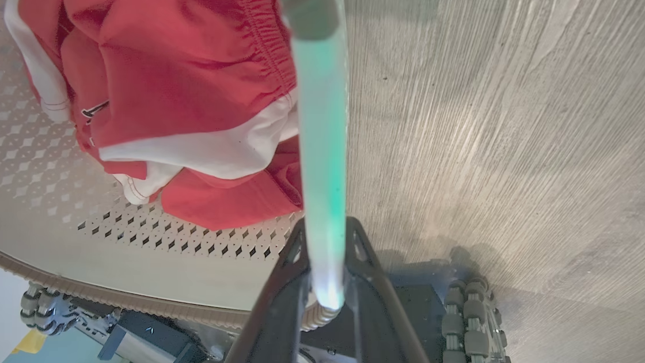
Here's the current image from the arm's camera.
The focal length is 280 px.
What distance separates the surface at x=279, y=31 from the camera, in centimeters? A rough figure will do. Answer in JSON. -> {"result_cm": 16}
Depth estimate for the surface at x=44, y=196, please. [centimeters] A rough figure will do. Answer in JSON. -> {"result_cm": 22}
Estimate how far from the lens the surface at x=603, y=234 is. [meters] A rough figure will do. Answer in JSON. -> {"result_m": 0.25}
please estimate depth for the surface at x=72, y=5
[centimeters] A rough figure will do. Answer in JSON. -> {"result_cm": 17}
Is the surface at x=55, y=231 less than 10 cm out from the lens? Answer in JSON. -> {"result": false}
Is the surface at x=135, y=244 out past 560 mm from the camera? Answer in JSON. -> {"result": false}
